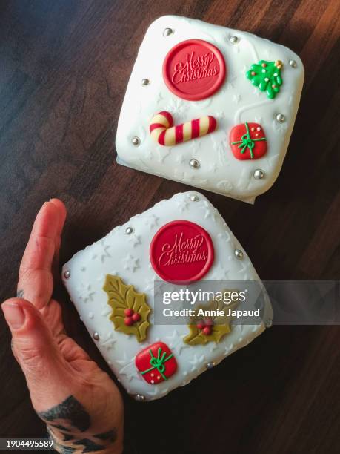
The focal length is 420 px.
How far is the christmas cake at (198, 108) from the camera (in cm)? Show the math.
Opposite edges: (128, 82), (292, 131)
True size ≈ 12.2 cm
Apparent size = √((292 − 128)² + (131 − 82)²) = 171 px
Distance from the camera = focal length × true size / apparent size = 420 × 12.2 / 171 = 30.0 cm
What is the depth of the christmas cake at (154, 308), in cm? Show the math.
Opposite edges: (96, 346), (244, 249)
True size ≈ 12.3 cm
Apparent size = √((244 − 96)² + (346 − 249)²) = 177 px
Distance from the camera = focal length × true size / apparent size = 420 × 12.3 / 177 = 29.2 cm
